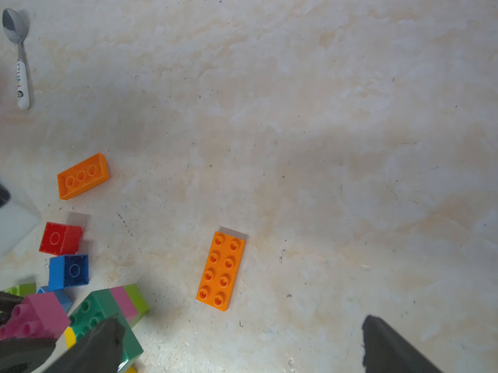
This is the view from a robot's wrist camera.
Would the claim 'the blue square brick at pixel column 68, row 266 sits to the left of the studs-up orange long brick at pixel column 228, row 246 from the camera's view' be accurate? Yes
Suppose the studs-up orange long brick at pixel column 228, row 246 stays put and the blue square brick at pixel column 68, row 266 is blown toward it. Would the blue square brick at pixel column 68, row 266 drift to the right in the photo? Yes
